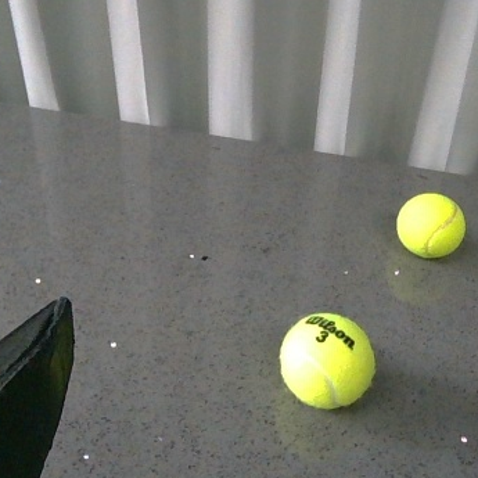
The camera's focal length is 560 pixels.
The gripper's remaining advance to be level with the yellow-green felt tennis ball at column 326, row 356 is 7.8 inches.
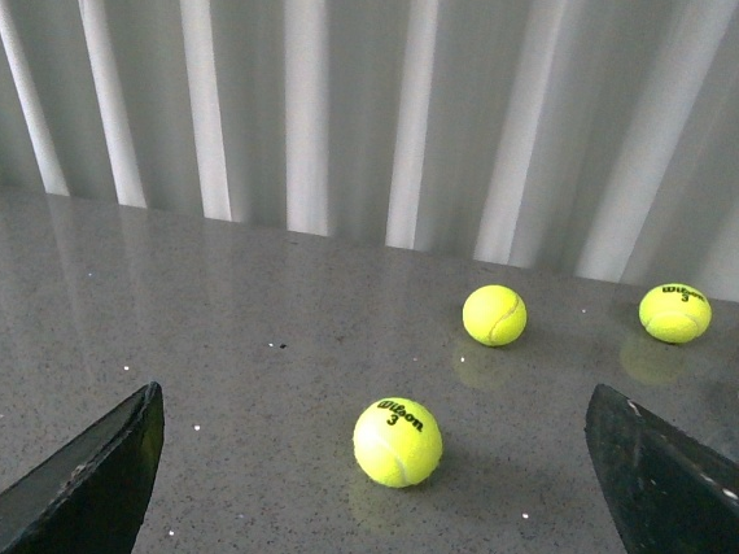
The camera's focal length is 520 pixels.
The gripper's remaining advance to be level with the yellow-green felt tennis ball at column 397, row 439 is 7.7 inches.
